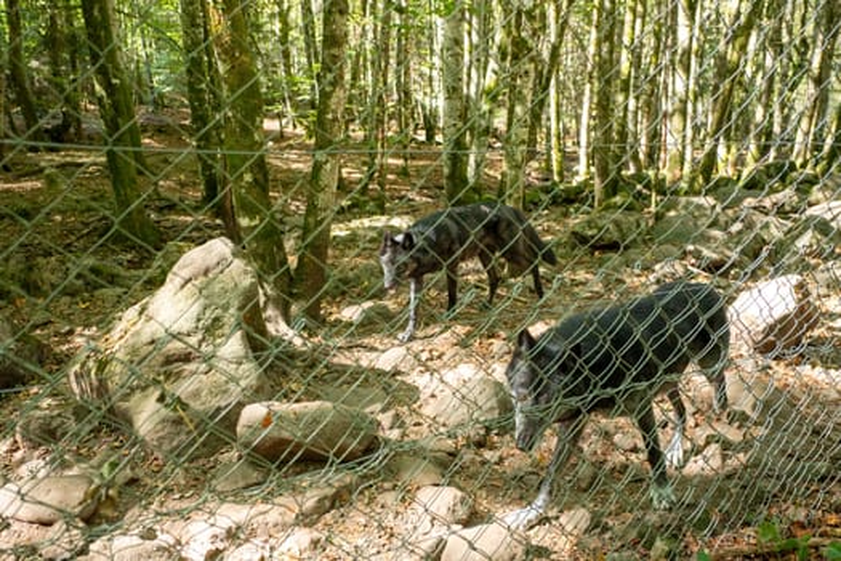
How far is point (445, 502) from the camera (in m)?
3.41
